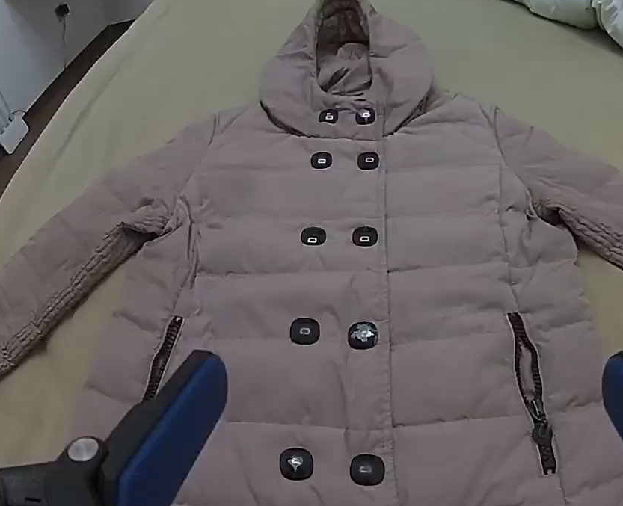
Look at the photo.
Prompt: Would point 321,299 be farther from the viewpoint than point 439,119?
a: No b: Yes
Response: a

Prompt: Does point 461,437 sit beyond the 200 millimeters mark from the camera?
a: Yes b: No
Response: a

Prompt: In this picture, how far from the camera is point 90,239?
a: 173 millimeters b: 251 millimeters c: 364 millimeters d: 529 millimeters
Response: d

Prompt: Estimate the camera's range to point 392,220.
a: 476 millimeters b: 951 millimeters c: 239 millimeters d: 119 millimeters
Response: a

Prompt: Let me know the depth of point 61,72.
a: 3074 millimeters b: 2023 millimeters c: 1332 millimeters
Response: b

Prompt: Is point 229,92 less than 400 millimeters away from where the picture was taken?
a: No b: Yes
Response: a

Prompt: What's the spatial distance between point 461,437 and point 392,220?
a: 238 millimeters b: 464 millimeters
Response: a

